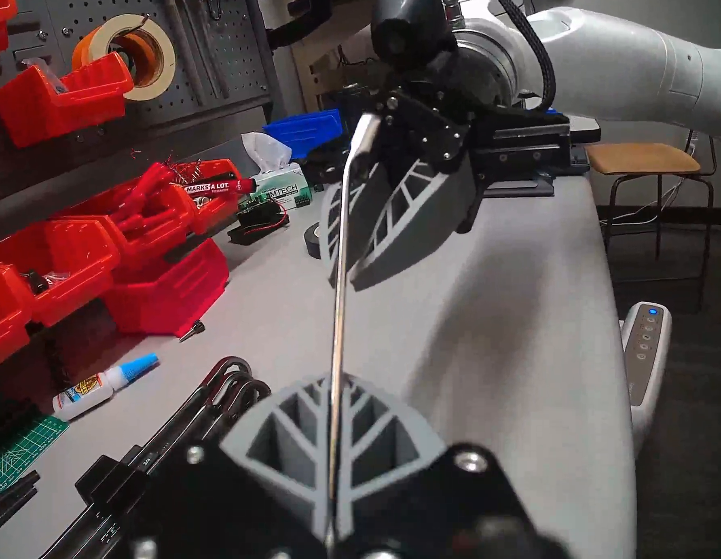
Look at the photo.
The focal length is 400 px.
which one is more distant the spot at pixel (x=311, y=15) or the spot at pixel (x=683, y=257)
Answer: The spot at pixel (x=683, y=257).
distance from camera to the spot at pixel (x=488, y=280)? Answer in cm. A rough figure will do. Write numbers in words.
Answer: Forty-two centimetres.
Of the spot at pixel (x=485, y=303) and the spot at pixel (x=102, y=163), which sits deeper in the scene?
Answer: The spot at pixel (x=102, y=163).
